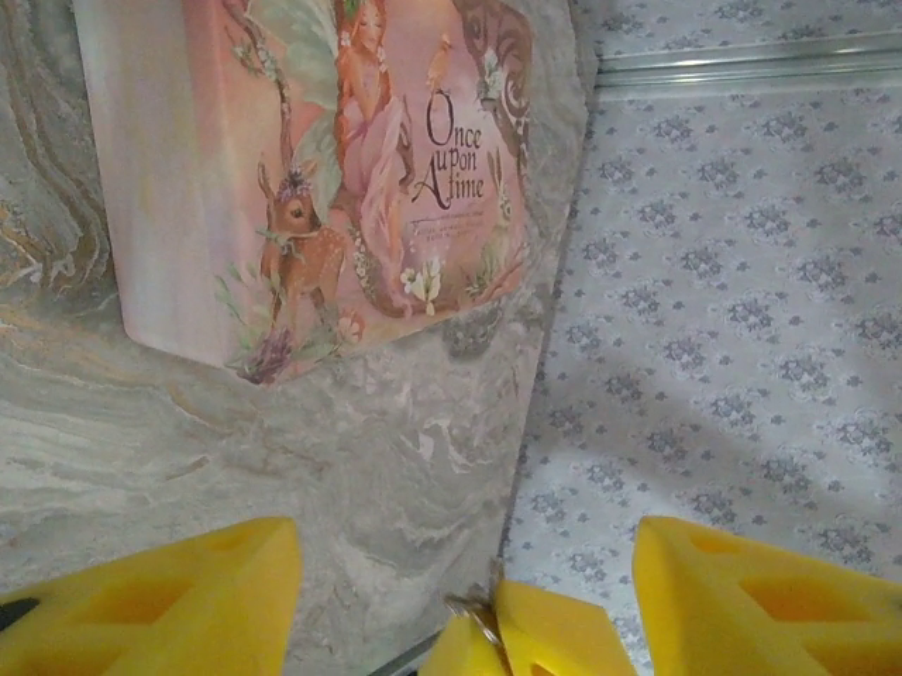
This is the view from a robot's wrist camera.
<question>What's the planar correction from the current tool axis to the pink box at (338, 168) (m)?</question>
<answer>Aligning the claw with the pink box at (338, 168) in the gripper's frame takes 0.052 metres left and 0.037 metres up.</answer>
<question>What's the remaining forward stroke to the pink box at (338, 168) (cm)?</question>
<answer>16.6 centimetres or so.</answer>
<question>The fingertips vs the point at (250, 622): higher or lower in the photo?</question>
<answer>The fingertips are higher in the photo.</answer>
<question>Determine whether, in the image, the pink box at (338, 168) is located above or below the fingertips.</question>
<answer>The pink box at (338, 168) appears above the fingertips in the image.</answer>
